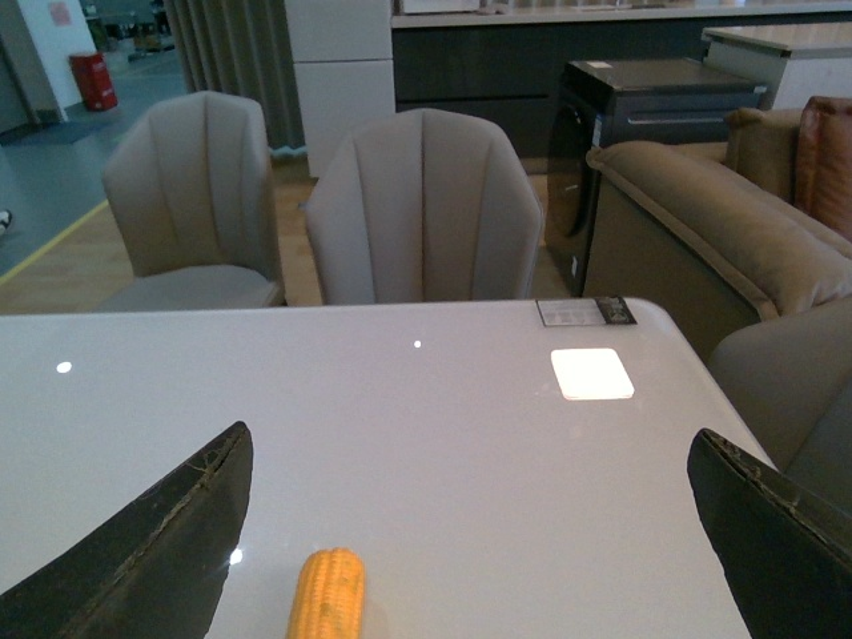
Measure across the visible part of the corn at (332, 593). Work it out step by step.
Physical size ~ 4.8 cm
Edges: (296, 593), (364, 593)
Apparent size = 364 - 296 = 68 px
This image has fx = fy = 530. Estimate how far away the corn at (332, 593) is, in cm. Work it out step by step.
Depth = focal length * physical size / apparent size = 530 * 4.8 / 68 = 37.4 cm
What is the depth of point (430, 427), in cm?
60.8
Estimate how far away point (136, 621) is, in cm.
6.7
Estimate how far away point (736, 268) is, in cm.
105.5
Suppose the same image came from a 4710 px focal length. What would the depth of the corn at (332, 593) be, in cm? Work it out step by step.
Depth = focal length * physical size / apparent size = 4710 * 4.8 / 68 = 332.5 cm
